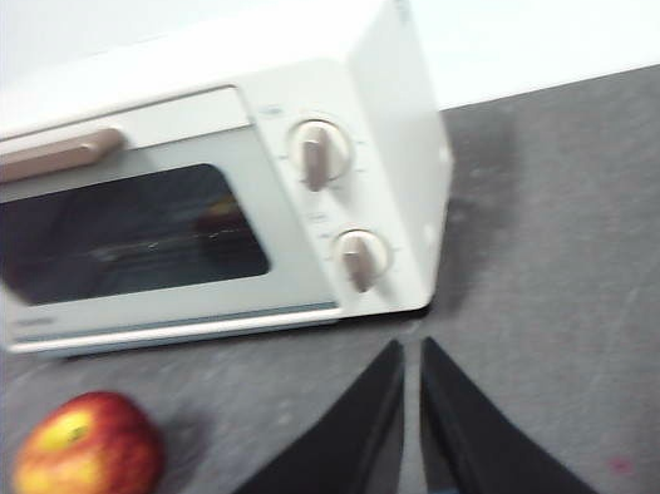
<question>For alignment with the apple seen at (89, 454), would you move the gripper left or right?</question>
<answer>left</answer>
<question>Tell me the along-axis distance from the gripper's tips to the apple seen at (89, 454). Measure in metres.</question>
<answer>about 0.134 meters</answer>
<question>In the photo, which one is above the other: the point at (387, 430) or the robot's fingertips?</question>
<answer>the robot's fingertips</answer>
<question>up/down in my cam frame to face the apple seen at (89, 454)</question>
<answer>down</answer>
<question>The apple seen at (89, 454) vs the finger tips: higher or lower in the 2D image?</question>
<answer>lower</answer>
